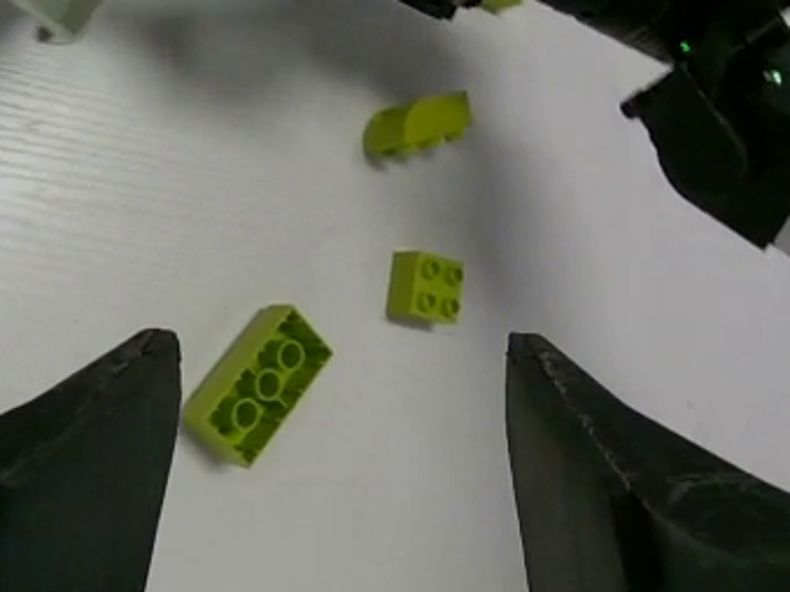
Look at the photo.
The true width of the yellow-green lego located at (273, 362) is 3.7 cm.
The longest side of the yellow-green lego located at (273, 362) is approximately 6.6 cm.
